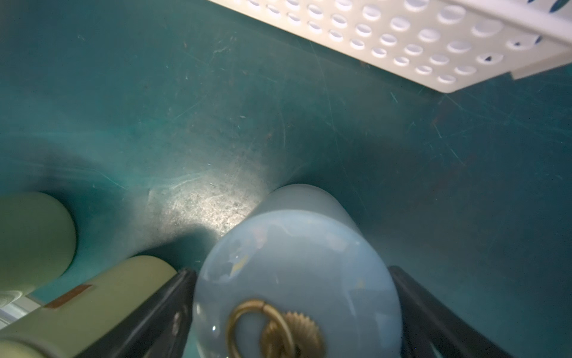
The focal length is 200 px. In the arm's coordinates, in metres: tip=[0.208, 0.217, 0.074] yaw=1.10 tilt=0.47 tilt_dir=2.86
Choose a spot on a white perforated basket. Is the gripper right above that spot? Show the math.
White perforated basket: at (450, 44)
Going straight down, the gripper lands at: (286, 286)
Error right in the image ≈ 0.085 m
Error up in the image ≈ 0.115 m
Image right, in the arm's axes = (cos(yaw), sin(yaw)) = (cos(1.10), sin(1.10)) = (0.454, 0.891)
Image up, in the arm's axes = (-sin(yaw), cos(yaw)) = (-0.891, 0.454)
Move = error right × image right + error up × image up = 0.085 × (0.454, 0.891) + 0.115 × (-0.891, 0.454) = (-0.064, 0.128) m
New position = tip + move = (0.208, 0.217) + (-0.064, 0.128) = (0.144, 0.345) m
Distance to move = √((-0.064)² + 0.128²) = 0.143 m
Lined up (within 0.02 m)? 0.143 ≥ 0.02, so no
